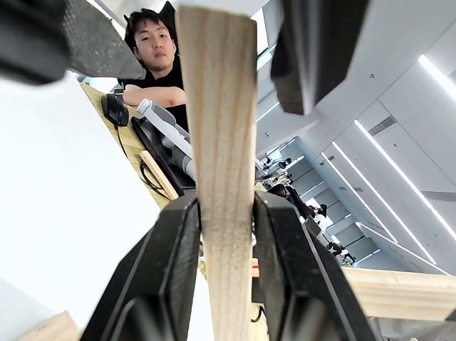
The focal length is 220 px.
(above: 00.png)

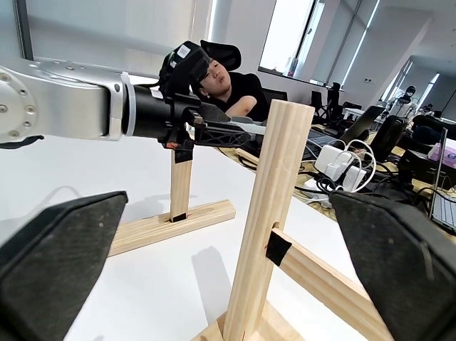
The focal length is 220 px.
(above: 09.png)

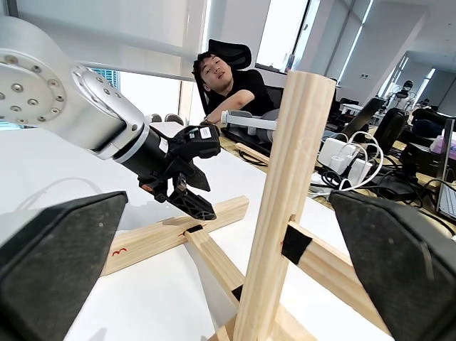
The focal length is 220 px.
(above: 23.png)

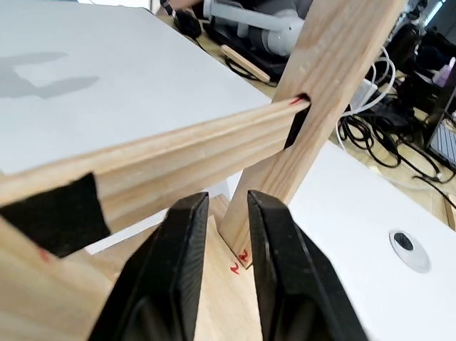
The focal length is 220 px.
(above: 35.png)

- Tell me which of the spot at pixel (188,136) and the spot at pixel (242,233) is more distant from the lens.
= spot at pixel (242,233)
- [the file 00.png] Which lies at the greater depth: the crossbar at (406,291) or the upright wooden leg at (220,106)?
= crossbar
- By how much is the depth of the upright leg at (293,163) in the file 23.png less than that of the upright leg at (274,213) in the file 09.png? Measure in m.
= 0.027
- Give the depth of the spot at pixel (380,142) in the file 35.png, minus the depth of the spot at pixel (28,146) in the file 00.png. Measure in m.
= 0.228
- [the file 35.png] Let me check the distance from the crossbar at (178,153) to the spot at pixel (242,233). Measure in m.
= 0.118
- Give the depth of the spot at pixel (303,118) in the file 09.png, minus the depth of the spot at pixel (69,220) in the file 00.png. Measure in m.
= -0.110
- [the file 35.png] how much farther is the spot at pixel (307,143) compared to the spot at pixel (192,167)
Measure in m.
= 0.040
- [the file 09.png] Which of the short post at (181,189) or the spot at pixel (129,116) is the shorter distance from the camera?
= spot at pixel (129,116)
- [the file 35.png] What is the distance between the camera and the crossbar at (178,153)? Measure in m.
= 0.077
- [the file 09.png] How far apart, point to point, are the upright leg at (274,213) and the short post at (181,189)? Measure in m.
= 0.167
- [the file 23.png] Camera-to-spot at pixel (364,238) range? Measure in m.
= 0.072
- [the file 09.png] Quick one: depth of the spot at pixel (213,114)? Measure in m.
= 0.261
